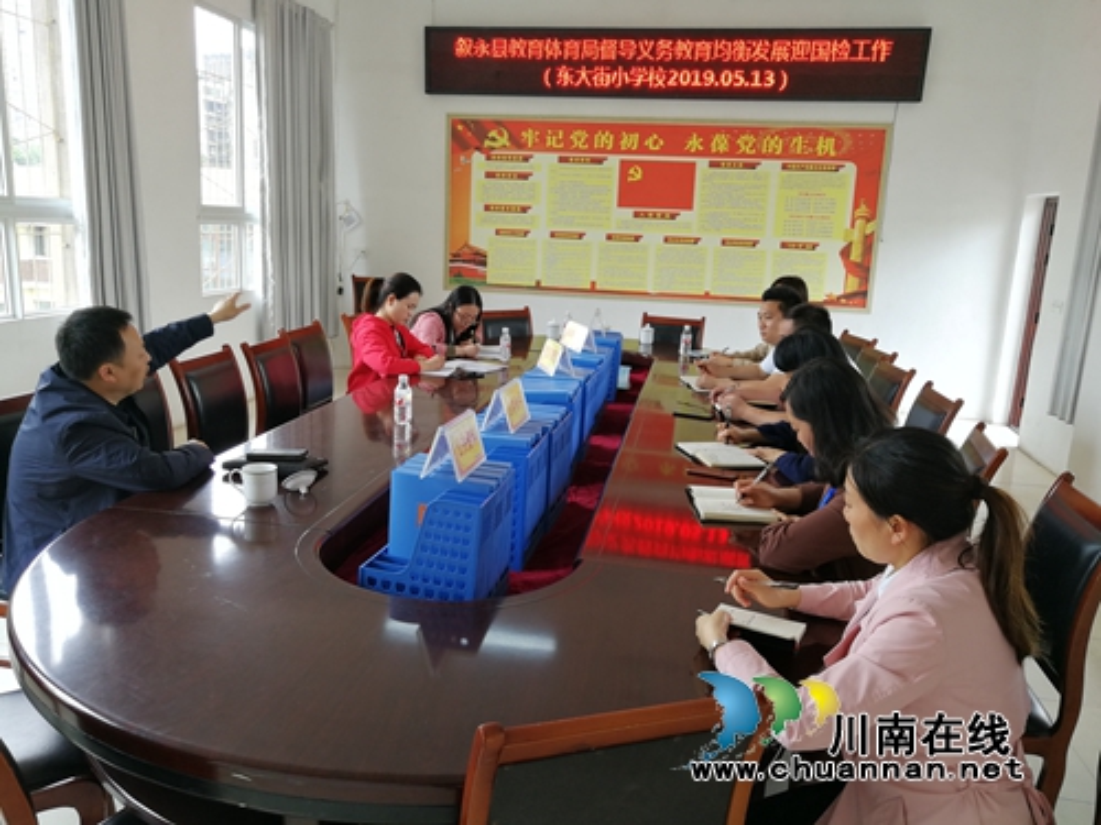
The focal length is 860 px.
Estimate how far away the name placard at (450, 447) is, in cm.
191.5
